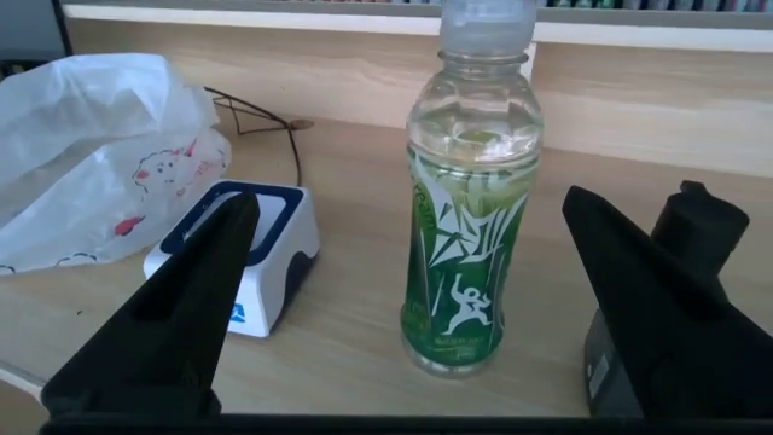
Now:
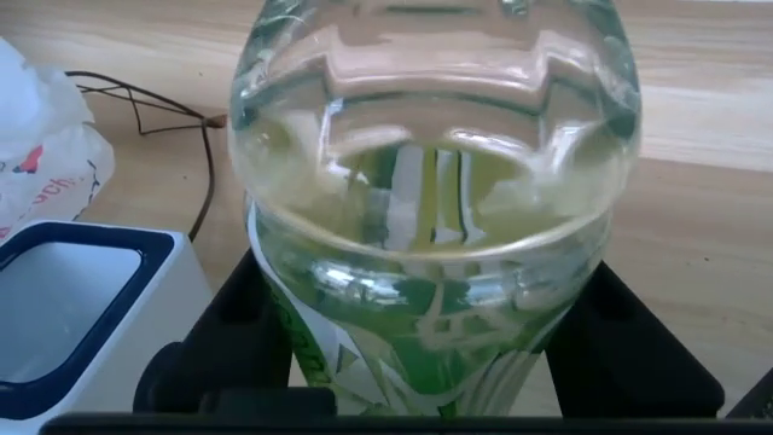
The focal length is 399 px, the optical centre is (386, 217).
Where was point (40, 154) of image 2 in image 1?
[195, 144]
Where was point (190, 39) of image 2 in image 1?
[278, 61]
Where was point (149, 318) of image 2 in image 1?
[295, 230]
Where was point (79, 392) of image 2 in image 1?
[272, 256]
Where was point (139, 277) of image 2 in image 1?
[288, 209]
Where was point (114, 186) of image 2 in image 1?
[232, 168]
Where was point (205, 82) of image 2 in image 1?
[287, 94]
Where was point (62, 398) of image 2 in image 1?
[265, 258]
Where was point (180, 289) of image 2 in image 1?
[306, 220]
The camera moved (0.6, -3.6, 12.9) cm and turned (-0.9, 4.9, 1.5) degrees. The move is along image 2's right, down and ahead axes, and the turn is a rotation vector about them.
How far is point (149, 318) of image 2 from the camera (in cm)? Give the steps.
In image 1: (295, 230)
Lens distortion: small
Without the rotation = (295, 230) rotated by (0.9, -4.9, -1.5) degrees = (259, 227)
Parallax in x = 259 - 149 = 110 px
Pixels from centre = 259 - 386 = -127 px
Depth = (focal length · move right - pixels from centre · move ahead) / parallax = (399 · 0.6 - (-127) · 12.9) / 110 = (239.4 - (-1638.3)) / 110 = 1877.7 / 110 = 17.1 cm
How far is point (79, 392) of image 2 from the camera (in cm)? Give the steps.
In image 1: (272, 256)
Lens distortion: small
Without the rotation = (272, 256) rotated by (0.9, -4.9, -1.5) degrees = (235, 254)
Parallax in x = 235 - 79 = 156 px
Pixels from centre = 235 - 386 = -151 px
Depth = (focal length · move right - pixels from centre · move ahead) / parallax = (399 · 0.6 - (-151) · 12.9) / 156 = (239.4 - (-1947.9)) / 156 = 2187.3 / 156 = 14.0 cm
